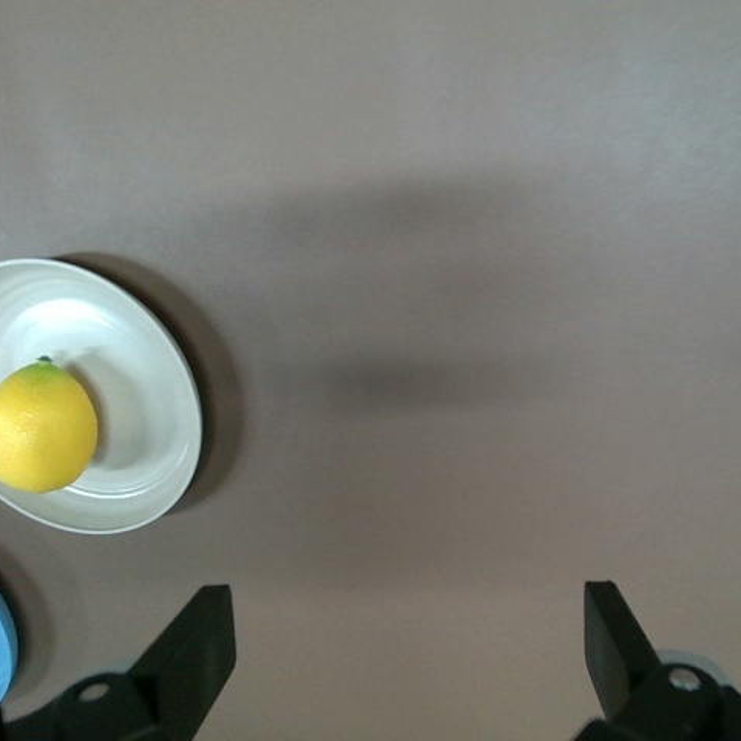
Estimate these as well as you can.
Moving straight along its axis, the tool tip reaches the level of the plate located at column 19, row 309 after 24.8 cm.
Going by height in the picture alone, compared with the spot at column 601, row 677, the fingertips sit higher.
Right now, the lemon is 32.6 cm from the gripper tips.
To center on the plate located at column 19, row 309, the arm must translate left.
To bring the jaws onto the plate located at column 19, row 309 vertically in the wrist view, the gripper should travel 7.5 cm up.
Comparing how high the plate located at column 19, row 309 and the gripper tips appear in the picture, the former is higher.
